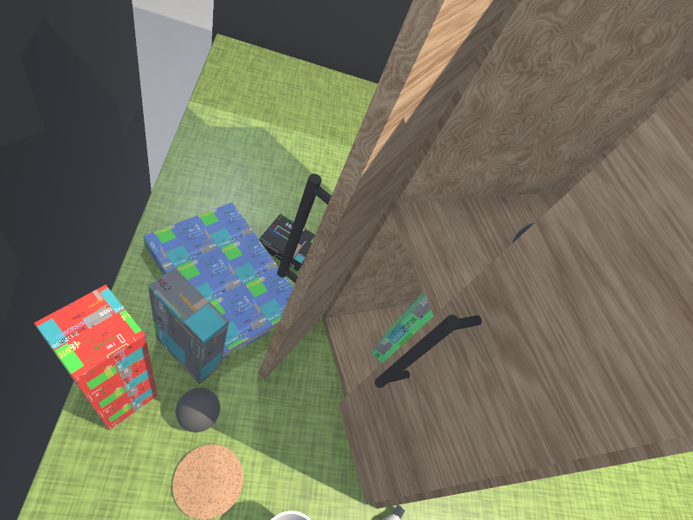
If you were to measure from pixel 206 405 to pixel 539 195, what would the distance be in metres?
0.500

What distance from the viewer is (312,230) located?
84.3 centimetres

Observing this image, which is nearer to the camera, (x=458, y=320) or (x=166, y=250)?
(x=458, y=320)

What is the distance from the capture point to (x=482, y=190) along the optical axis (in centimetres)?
51.8

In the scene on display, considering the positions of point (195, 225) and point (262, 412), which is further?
point (195, 225)

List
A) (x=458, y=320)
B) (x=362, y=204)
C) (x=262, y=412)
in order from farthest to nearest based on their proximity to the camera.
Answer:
(x=262, y=412), (x=362, y=204), (x=458, y=320)

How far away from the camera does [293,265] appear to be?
0.780 meters

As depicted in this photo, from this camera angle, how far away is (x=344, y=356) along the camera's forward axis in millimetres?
713

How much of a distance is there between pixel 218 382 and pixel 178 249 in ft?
0.719

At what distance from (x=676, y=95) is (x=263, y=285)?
1.967 feet

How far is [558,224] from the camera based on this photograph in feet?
0.919

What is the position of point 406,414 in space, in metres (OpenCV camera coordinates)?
(0.065, 0.167, 0.488)

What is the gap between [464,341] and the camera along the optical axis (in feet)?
1.247

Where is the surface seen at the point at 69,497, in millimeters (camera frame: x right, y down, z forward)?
(-329, 283, 537)

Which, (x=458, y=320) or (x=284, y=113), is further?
(x=284, y=113)

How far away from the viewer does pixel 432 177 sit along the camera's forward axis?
46.4 centimetres

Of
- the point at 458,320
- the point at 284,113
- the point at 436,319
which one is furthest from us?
the point at 284,113

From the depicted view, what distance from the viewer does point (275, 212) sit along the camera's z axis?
2.752 feet

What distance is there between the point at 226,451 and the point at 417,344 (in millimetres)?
366

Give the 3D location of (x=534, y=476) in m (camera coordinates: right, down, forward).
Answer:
(0.143, 0.164, 0.342)

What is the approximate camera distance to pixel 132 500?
55.3 cm

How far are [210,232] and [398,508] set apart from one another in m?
0.502

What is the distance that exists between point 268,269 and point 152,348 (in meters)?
0.211
